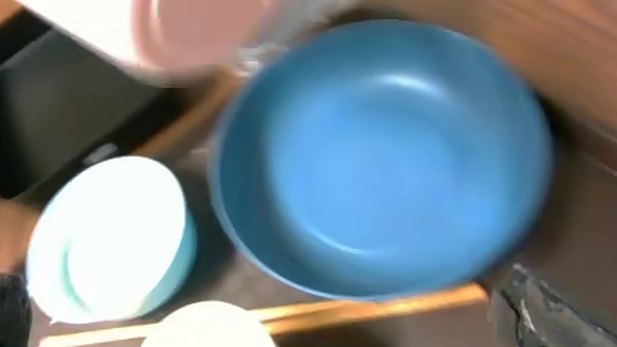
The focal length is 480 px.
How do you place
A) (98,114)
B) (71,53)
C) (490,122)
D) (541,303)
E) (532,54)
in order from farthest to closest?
(71,53) → (98,114) → (532,54) → (490,122) → (541,303)

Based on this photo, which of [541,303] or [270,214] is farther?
[270,214]

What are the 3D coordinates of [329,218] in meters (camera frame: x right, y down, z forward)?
(0.013, 0.031, 0.334)

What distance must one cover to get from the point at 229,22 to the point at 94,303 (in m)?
0.291

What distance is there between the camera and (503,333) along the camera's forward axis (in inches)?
3.70

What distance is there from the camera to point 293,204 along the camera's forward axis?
1.133ft

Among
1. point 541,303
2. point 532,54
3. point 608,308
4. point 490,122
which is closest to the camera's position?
point 541,303

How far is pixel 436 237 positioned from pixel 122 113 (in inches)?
11.84

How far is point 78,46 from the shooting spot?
505mm

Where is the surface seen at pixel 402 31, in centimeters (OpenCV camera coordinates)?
(6.5, -10.0, 33.7)

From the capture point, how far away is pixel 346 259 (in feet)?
1.037

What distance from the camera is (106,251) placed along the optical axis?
34.9cm

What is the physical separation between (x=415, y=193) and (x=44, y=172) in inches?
13.10

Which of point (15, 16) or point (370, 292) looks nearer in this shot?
point (370, 292)

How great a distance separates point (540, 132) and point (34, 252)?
34.4 centimetres

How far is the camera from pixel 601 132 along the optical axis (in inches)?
12.34

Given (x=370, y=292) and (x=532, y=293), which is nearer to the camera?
(x=532, y=293)

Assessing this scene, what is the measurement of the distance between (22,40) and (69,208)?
0.299 meters

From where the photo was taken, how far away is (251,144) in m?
0.348

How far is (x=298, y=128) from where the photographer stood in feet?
1.209

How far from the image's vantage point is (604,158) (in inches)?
12.20

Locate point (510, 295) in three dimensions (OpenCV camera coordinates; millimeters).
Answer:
(36, 22, 93)

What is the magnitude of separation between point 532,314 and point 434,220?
0.767 ft
